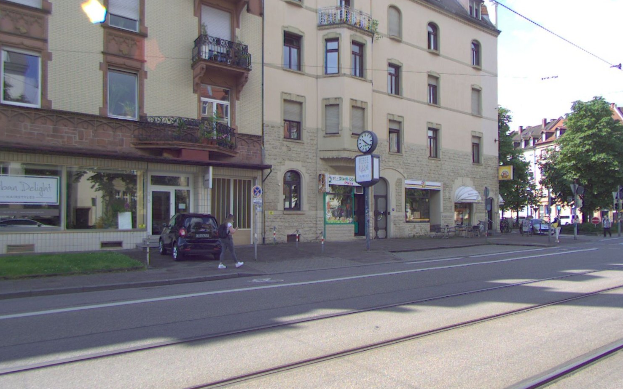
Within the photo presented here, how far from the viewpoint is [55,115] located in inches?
587

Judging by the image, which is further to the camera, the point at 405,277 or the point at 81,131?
the point at 81,131

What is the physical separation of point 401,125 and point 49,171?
19.5m

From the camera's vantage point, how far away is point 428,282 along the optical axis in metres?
9.59

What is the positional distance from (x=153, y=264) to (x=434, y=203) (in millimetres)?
21284

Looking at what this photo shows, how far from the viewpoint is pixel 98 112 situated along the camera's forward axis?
15.8 m

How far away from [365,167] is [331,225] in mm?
5228

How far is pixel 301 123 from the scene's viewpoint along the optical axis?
21.8 metres

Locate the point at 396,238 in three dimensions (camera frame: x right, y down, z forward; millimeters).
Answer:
(4677, 2349, 23321)

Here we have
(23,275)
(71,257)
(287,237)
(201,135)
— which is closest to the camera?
(23,275)

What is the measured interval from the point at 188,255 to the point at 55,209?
5.43m

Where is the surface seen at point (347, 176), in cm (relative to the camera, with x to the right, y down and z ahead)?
(199, -97, 2331)

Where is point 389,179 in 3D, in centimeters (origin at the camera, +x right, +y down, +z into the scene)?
(472, -90, 2565)

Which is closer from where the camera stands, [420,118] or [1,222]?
[1,222]

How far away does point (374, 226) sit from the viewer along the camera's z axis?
25.2 metres

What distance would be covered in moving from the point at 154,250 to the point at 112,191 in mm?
7848

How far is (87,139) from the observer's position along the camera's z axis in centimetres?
1557

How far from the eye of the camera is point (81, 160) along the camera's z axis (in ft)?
50.4

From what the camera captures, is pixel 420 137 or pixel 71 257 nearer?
pixel 71 257

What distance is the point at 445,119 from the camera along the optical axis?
1156 inches

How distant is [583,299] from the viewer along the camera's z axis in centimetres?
745

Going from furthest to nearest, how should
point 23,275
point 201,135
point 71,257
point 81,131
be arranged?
1. point 201,135
2. point 81,131
3. point 71,257
4. point 23,275

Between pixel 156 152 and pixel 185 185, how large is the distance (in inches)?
78.4
